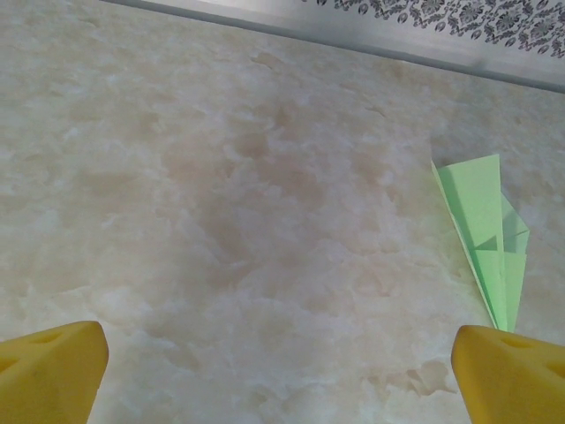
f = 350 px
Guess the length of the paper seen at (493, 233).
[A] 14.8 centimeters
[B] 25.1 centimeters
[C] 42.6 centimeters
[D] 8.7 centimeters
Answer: [A]
